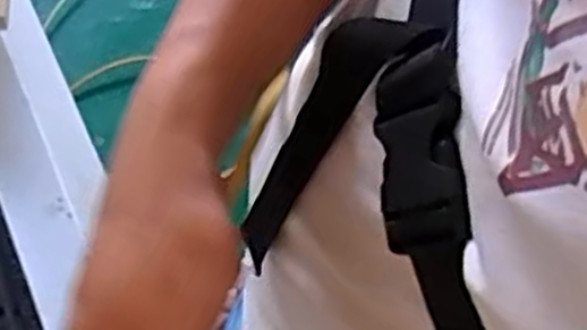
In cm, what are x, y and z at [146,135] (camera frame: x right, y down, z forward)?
(-6.0, -1.2, 34.7)

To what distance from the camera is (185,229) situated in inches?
13.16

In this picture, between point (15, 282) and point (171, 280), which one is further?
point (15, 282)

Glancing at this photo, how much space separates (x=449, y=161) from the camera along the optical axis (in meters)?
0.329

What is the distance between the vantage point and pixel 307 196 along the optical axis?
41.5 centimetres

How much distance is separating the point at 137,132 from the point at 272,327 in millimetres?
185

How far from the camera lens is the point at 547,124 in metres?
0.247

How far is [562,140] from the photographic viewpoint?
240 mm

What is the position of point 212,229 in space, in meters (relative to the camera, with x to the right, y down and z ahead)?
(-0.033, 0.026, 0.341)

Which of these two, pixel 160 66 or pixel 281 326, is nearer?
pixel 160 66

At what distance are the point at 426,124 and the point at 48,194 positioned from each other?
39.5cm

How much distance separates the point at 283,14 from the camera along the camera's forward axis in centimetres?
38.8

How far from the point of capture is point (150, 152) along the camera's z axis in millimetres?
342

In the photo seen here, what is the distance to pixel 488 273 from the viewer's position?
292 millimetres

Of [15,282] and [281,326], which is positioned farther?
[15,282]

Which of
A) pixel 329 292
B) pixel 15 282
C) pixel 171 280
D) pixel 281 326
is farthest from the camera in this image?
pixel 15 282

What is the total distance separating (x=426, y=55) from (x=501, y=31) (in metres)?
0.049

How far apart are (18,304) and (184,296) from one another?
0.930ft

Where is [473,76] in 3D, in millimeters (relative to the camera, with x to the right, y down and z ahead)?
(60, -30, 301)

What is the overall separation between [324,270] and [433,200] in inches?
3.96

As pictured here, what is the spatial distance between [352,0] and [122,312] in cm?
20.9

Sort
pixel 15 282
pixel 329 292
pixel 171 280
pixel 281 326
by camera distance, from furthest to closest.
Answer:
pixel 15 282, pixel 281 326, pixel 329 292, pixel 171 280

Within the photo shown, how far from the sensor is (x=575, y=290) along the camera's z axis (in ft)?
0.791
